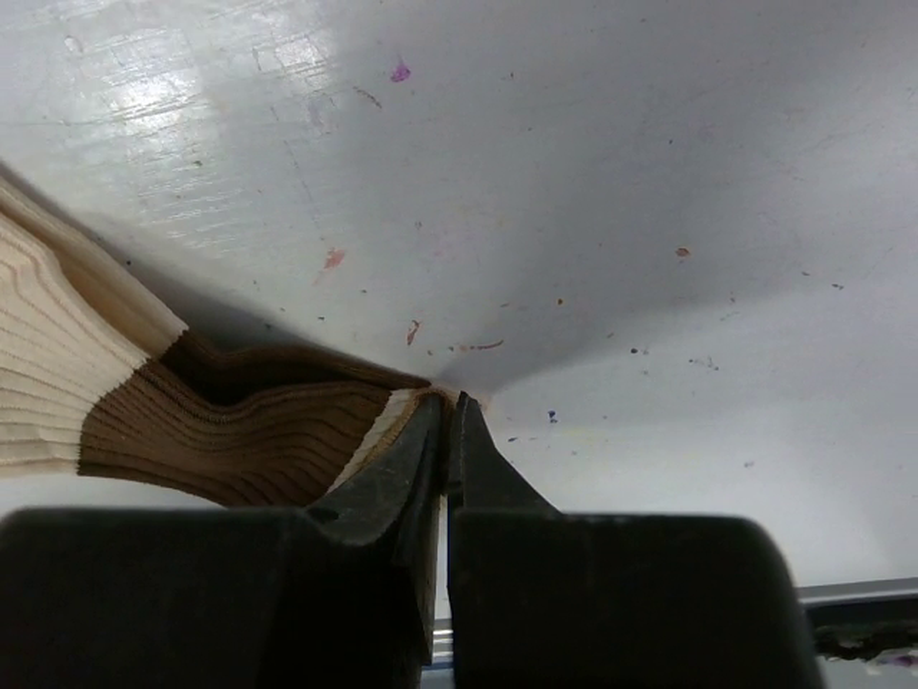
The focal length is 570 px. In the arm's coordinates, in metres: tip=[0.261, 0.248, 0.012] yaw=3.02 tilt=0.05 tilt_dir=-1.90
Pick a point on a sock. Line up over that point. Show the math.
Sock: pixel (91, 408)
Going straight down, the gripper lands at: (451, 395)
Offset right in the image ≈ -0.090 m
Offset up in the image ≈ 0.009 m (measured in the arm's xy plane; from this camera angle, the point appears below the landing spot)
Image right, in the arm's axes = (cos(yaw), sin(yaw)) = (cos(3.02), sin(3.02)) = (-0.993, 0.121)
Image up, in the arm's axes = (-sin(yaw), cos(yaw)) = (-0.121, -0.993)
Move = offset right × image right + offset up × image up = -0.090 × (-0.993, 0.121) + 0.009 × (-0.121, -0.993) = (0.088, -0.020) m
Goal = tip + move = (0.261, 0.248) + (0.088, -0.020) = (0.349, 0.228) m
Length of the move = √(0.088² + (-0.020)²) = 0.090 m
Lined up to begin with (within 0.02 m)? 0.090 ≥ 0.02, so no
